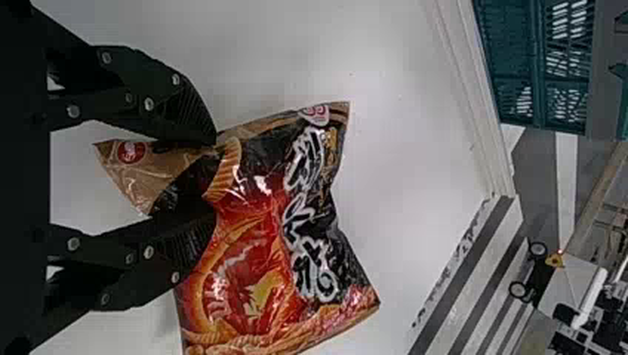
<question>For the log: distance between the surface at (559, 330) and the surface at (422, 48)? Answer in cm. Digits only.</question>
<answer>911.4</answer>
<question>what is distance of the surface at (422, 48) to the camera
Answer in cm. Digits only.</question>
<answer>35.5</answer>
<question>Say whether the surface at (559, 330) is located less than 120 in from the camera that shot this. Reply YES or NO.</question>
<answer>NO</answer>
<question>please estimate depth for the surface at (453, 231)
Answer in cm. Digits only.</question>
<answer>53.9</answer>
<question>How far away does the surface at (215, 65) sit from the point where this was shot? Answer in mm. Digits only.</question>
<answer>221</answer>
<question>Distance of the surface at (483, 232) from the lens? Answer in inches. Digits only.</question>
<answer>109.0</answer>
